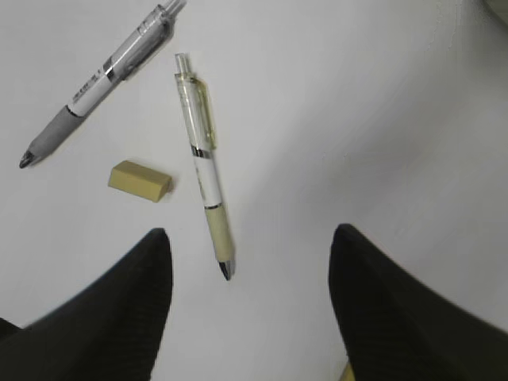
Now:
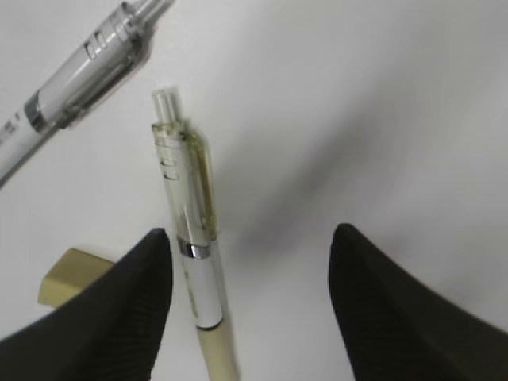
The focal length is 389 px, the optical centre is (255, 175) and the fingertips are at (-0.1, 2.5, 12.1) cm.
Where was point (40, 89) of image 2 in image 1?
[112, 55]
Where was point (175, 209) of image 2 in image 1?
[189, 125]
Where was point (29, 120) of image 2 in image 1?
[106, 73]
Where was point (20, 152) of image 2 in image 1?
[100, 93]
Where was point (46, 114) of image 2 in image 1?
[115, 70]
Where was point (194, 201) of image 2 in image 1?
[200, 122]
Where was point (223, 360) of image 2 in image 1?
[221, 231]
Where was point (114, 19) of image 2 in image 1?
[154, 13]
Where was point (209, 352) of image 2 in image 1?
[212, 224]
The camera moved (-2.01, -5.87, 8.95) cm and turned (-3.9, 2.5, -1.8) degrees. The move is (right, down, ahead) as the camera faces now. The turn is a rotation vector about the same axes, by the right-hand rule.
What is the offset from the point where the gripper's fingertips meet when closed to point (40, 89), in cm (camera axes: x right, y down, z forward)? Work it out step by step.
In image 1: (112, 55)
Lens distortion: small
Without the rotation = (112, 55) rotated by (3.9, -2.5, 1.8) degrees = (93, 18)
Disparity in y = 18 - 89 = -71 px
Pixels from centre = 18 - 175 = -157 px
Depth = (focal length * move down - pixels from centre * move ahead) / disparity = (389 * (-5.87) - (-157) * 8.95) / (-71) = (-2283.43 - (-1405.15)) / (-71) = -878.28 / (-71) = 12.4 cm
Right of the camera = (x - centre x) * depth / focal length = (40 - 255) * 12.4 / 389 = -6.9 cm
Down from the camera = (y - centre y) * depth / focal length = (89 - 175) * 12.4 / 389 = -2.7 cm
Offset = (right, down, depth) - fingertips = (-6.9, -2.7, 12.4) - (-0.1, 2.5, 12.1) = (-6.8, -5.2, 0.3) cm
Would closing now pinch that exact spot? no
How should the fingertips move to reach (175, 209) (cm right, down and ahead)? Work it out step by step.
In image 1: (189, 125)
Lens distortion: small
Without the rotation = (189, 125) rotated by (3.9, -2.5, 1.8) degrees = (173, 95)
Disparity in y = 95 - 209 = -114 px
Pixels from centre = 95 - 175 = -80 px
Depth = (focal length * move down - pixels from centre * move ahead) / disparity = (389 * (-5.87) - (-80) * 8.95) / (-114) = (-2283.43 - (-716)) / (-114) = -1567.43 / (-114) = 13.7 cm
Right of the camera = (x - centre x) * depth / focal length = (175 - 255) * 13.7 / 389 = -2.8 cm
Down from the camera = (y - centre y) * depth / focal length = (209 - 175) * 13.7 / 389 = 1.2 cm
Offset = (right, down, depth) - fingertips = (-2.8, 1.2, 13.7) - (-0.1, 2.5, 12.1) = (-2.7, -1.3, 1.6) cm
Would closing now pinch that exact spot? no
